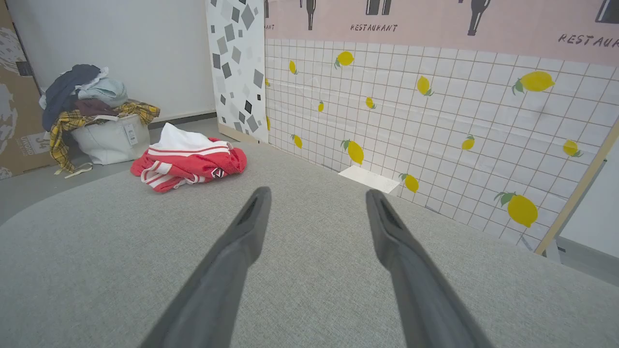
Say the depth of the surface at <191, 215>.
34.4 cm

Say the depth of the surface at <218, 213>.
34.8 cm

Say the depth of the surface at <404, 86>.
80.6 cm

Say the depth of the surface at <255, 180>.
44.0 cm

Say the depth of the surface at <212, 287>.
6.4 cm

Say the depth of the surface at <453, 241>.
32.7 cm

